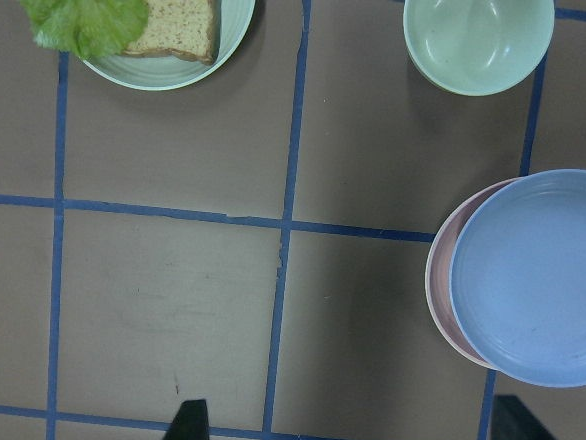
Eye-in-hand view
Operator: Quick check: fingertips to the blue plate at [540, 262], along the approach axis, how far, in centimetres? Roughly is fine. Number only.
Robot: 33
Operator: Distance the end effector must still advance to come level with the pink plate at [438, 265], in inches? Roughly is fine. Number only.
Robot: 13
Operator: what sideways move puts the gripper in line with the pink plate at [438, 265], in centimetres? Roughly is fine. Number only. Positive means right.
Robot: +12
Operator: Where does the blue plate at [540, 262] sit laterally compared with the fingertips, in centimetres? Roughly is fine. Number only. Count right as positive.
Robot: +23
